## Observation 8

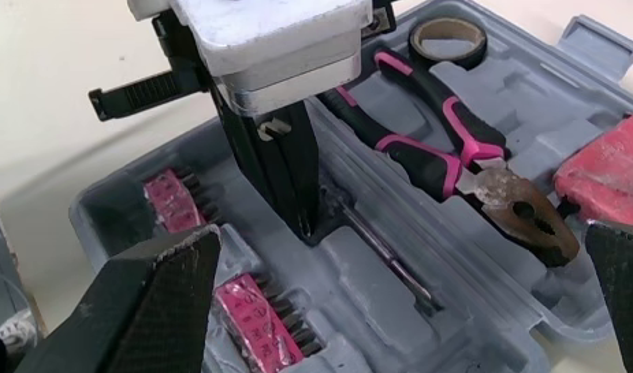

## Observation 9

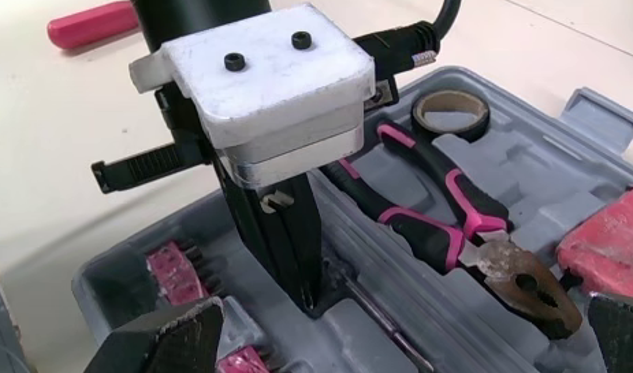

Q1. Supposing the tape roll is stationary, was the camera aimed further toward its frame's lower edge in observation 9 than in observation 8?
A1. No.

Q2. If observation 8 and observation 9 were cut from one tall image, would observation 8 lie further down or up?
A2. Down.

